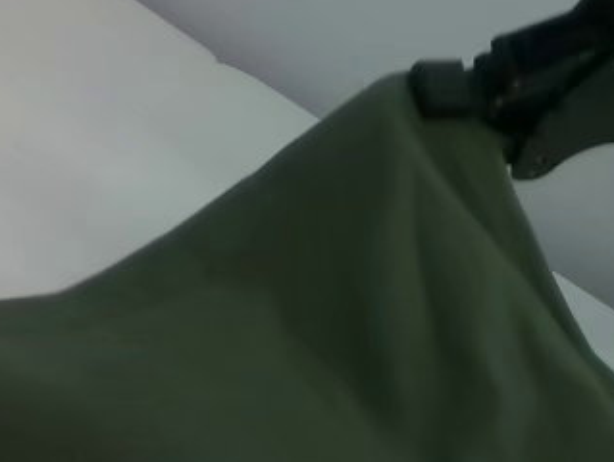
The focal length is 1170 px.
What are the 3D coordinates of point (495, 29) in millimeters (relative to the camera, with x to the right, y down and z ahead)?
(136, -145, 855)

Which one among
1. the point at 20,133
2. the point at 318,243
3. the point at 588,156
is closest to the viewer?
the point at 318,243

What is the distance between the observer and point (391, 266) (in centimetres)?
41.0

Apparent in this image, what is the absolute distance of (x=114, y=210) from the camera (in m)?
0.50

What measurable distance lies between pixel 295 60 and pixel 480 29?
0.489ft

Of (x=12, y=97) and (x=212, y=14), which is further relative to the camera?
(x=212, y=14)

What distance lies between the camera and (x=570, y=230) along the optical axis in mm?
849

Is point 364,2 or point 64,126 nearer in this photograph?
point 64,126

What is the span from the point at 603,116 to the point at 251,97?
41.1 centimetres

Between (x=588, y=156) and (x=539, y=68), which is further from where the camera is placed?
(x=588, y=156)

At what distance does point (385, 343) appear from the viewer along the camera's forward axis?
0.40 m

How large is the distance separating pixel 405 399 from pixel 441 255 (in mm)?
60

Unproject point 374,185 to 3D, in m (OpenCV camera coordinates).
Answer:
(0.024, -0.016, 0.424)

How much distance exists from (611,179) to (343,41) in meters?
0.23

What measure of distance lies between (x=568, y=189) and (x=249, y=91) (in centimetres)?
24.0

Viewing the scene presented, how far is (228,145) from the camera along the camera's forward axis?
68.4cm

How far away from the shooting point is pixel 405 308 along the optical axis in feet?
1.33

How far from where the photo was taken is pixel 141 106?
66.7 cm

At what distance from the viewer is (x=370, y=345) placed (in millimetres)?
397

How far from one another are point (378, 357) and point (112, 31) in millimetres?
468

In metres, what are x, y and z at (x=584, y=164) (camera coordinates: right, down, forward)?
(0.198, -0.048, 0.838)

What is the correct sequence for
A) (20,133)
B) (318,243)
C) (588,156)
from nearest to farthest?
1. (318,243)
2. (20,133)
3. (588,156)

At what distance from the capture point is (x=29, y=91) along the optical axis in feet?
1.96
